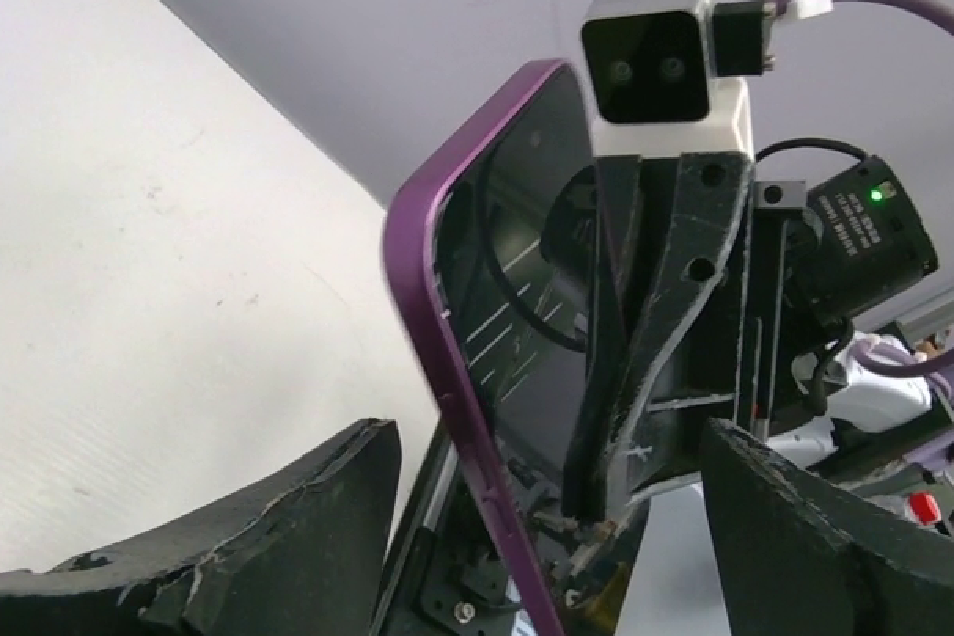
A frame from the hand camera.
Looking at the image, how far left or right of the fingertips is the purple case at column 488, row 476, in cm? Format: JSON Count right as positive. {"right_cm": -1.4}
